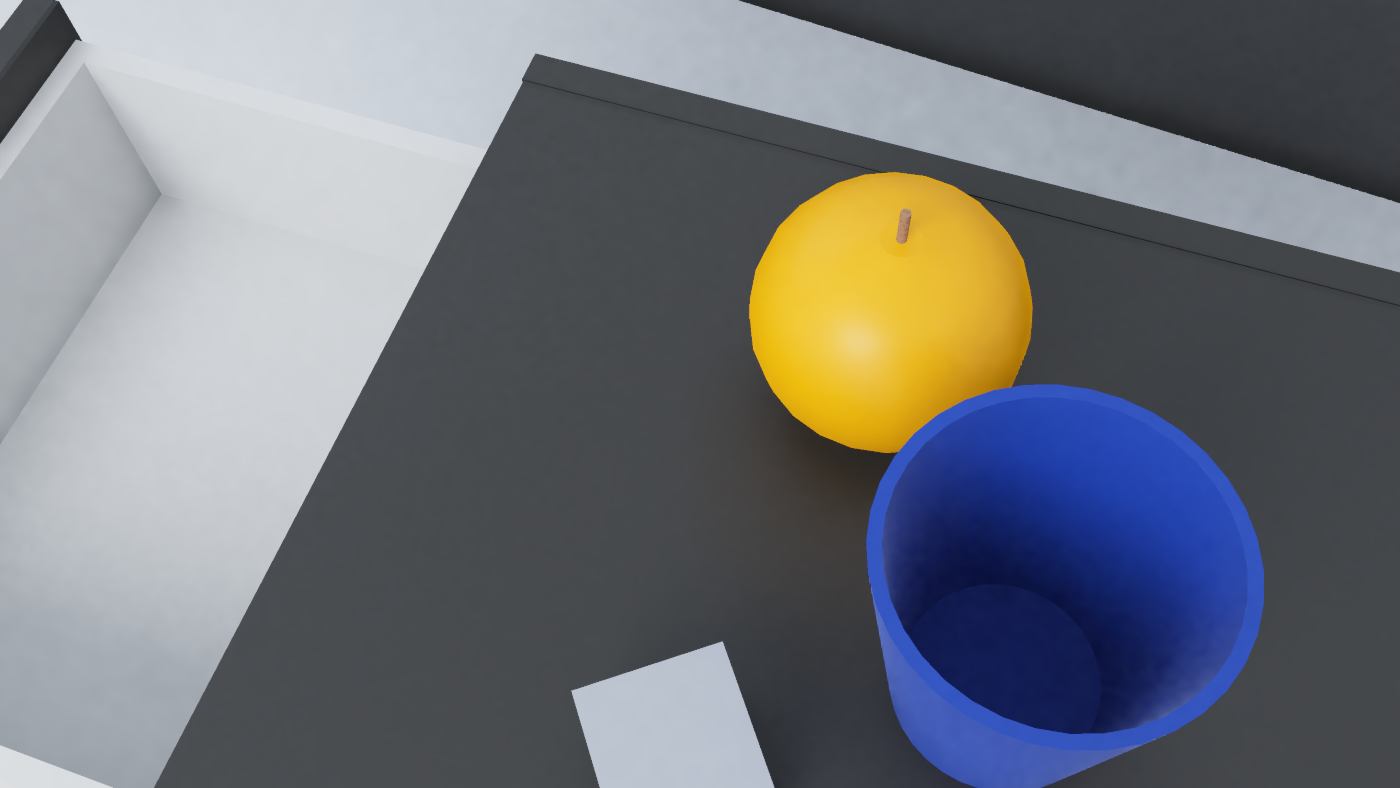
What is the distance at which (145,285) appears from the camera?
1.730ft

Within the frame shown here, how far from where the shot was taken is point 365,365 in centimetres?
50.9

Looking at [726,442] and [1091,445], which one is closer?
[1091,445]

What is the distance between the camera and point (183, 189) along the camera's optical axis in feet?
1.765

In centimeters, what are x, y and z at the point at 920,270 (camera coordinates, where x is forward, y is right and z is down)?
(32.3, 5.0, -2.8)

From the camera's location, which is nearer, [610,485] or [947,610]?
[947,610]

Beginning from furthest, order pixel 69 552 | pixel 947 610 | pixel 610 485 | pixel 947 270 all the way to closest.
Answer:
pixel 69 552 → pixel 610 485 → pixel 947 610 → pixel 947 270

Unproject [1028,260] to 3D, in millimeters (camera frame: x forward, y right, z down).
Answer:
(399, 91, -37)

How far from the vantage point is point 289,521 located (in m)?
0.480

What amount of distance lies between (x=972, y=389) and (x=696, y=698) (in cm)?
9.5

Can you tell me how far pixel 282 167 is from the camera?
0.498 m

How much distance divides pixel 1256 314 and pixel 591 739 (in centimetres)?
21.5

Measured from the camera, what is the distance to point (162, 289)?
0.526 m

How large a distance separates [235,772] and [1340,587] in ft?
0.882

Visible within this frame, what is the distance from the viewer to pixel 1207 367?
15.00 inches

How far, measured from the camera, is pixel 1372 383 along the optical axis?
0.377 m

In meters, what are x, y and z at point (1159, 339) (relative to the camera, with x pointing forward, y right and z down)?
(0.386, 0.123, -0.015)

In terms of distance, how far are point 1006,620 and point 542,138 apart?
194 millimetres

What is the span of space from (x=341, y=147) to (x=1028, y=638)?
27.5 centimetres

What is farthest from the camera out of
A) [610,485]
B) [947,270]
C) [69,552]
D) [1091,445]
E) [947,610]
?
[69,552]

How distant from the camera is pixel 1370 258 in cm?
78.9

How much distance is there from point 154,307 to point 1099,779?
36.9 cm
